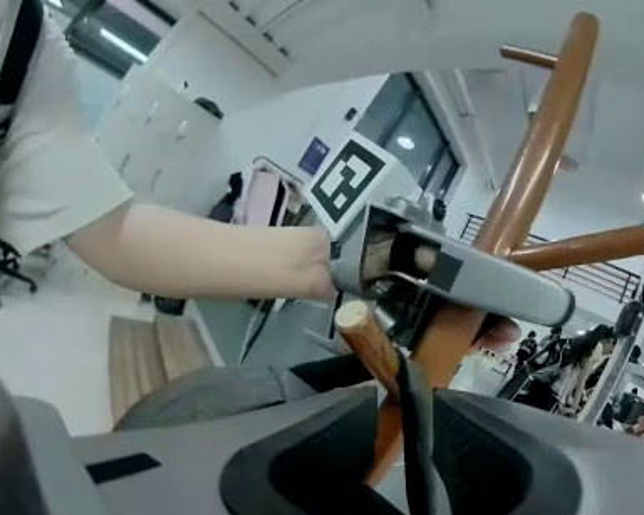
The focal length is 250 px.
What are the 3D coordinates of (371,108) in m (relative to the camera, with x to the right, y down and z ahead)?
(0.672, -2.396, 3.673)

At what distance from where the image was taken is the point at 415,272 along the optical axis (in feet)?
0.49

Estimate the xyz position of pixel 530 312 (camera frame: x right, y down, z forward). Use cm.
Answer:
(9.8, 2.8, 9.2)

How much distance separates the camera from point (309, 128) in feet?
9.65

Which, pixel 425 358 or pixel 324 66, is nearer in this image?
pixel 425 358

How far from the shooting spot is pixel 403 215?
0.485ft

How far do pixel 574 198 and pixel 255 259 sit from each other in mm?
6642

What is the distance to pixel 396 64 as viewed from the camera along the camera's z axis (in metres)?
1.44

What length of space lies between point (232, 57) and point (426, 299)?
3076 millimetres

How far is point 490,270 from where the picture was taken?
10.6 centimetres

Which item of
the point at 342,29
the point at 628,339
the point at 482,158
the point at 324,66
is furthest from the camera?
the point at 482,158

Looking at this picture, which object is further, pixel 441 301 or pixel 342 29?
pixel 342 29

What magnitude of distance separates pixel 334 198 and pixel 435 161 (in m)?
5.67

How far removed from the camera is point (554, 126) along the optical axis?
120 mm

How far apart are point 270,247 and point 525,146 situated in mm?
226

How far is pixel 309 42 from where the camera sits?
193.6cm

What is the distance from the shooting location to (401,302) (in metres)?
0.17

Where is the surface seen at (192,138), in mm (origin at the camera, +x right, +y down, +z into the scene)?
(-1277, -1095, 2307)

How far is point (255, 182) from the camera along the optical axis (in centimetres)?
265.9

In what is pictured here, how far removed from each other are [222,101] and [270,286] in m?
2.81

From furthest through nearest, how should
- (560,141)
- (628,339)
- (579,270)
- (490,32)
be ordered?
1. (579,270)
2. (490,32)
3. (628,339)
4. (560,141)

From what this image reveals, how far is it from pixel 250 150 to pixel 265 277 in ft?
9.31
